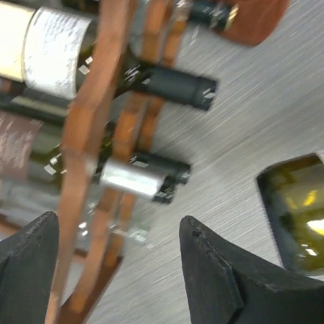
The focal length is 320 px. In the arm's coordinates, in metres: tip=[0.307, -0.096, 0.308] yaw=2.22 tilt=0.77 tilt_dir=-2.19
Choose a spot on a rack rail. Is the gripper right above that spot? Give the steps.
Rack rail: at (86, 147)
Spot straight below the gripper: (164, 174)
Gap right in the image ≈ -0.030 m
Gap up in the image ≈ 0.030 m
Image right, in the arm's axes = (cos(yaw), sin(yaw)) = (cos(2.22), sin(2.22)) = (-0.605, 0.797)
Image up, in the arm's axes = (-sin(yaw), cos(yaw)) = (-0.797, -0.605)
Move = gap right × image right + gap up × image up = -0.030 × (-0.605, 0.797) + 0.030 × (-0.797, -0.605) = (-0.006, -0.042) m
Target = tip + move = (0.307, -0.096) + (-0.006, -0.042) = (0.301, -0.138) m
Distance to move = √((-0.006)² + (-0.042)²) = 0.042 m
Lined up (within 0.02 m)? 0.042 ≥ 0.02, so no
